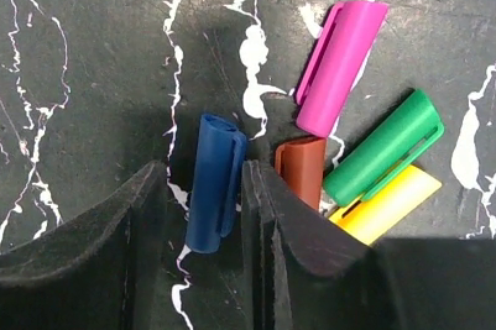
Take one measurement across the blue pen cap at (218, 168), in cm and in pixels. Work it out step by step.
Actual size ≈ 4.2 cm
Opposite edges: (208, 252), (225, 120)
Size in the image = √((225 - 208)² + (252 - 120)²) = 133 px
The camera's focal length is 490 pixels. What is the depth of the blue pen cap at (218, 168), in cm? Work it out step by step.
Distance = focal length · actual size / size in the image = 490 · 4.2 / 133 = 15.5 cm
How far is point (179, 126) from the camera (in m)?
0.15
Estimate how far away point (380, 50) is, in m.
0.15
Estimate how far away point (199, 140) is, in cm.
14.9
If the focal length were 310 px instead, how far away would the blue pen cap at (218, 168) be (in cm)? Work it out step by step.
Distance = focal length · actual size / size in the image = 310 · 4.2 / 133 = 9.8 cm
